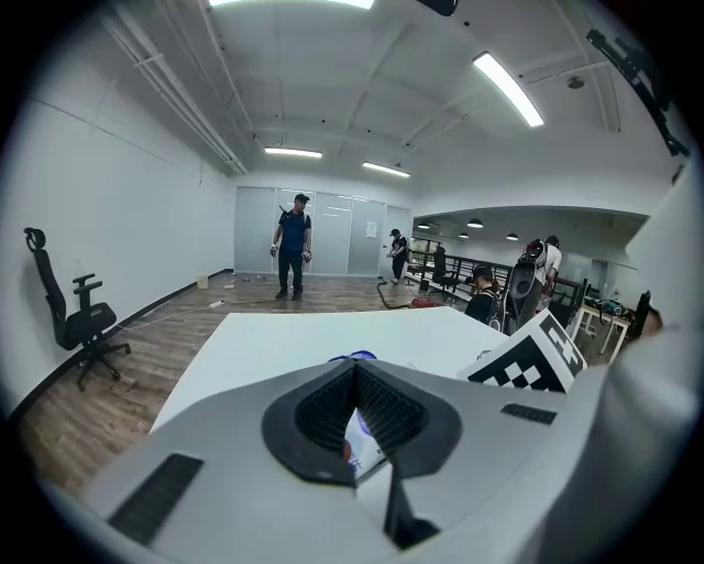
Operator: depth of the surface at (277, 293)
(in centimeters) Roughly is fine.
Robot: 285 cm
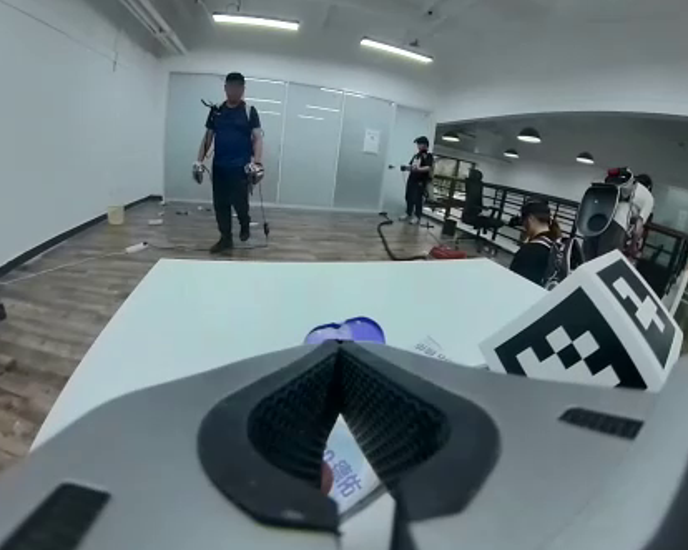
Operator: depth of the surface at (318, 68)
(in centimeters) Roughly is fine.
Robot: 352 cm
